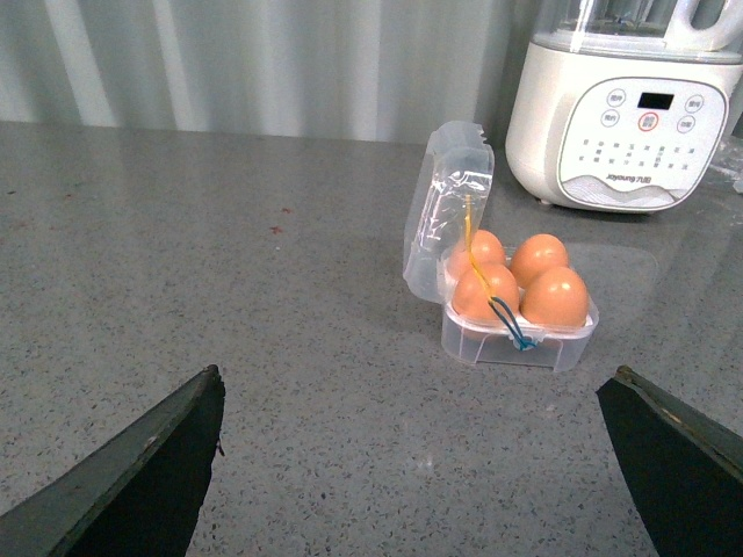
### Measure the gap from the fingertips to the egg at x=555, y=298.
21.8 cm

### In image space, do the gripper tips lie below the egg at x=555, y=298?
yes

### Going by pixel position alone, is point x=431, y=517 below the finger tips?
yes

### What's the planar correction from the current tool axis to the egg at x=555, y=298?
10.8 cm right, 8.3 cm down

